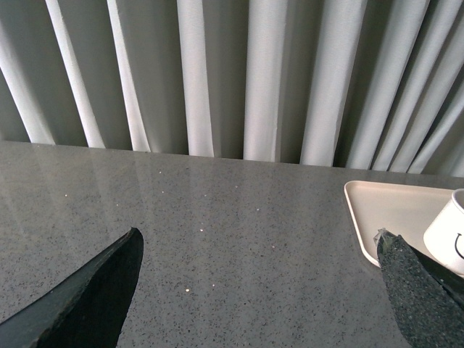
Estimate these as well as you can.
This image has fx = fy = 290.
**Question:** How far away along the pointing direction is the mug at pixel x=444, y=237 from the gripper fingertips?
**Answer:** Approx. 223 millimeters.

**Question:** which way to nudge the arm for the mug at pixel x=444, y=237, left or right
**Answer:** The answer is right.

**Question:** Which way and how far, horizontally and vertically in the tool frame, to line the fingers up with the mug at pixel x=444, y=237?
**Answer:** You'd move 285 millimeters right and 198 millimeters down.

